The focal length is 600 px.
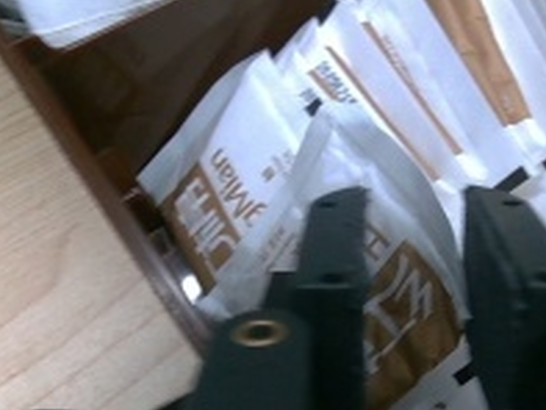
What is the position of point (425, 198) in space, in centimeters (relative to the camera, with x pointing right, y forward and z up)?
(2.6, 10.1, 0.1)

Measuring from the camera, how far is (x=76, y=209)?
17.4 centimetres

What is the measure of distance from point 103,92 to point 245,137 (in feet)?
0.105

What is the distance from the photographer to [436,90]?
0.132 m

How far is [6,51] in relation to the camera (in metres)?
0.120

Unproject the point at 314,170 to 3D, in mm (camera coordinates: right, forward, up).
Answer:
(8, 116, 6)

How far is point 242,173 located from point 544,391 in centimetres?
8.7

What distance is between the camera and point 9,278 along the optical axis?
16.6cm

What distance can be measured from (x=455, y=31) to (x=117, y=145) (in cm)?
8.5

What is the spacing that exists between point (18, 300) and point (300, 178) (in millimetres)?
86

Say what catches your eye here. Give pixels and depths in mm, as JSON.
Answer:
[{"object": "white-and-brown sachet", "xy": [406, 303], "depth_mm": 107}]

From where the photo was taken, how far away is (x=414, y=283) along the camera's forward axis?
0.105 m

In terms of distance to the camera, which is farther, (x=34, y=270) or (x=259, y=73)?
(x=34, y=270)

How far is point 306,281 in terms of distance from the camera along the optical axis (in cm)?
7.8

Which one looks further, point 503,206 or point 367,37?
point 367,37

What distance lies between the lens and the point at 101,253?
16.6cm

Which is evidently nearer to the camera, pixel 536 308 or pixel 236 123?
pixel 536 308

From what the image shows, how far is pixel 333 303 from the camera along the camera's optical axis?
0.077 meters
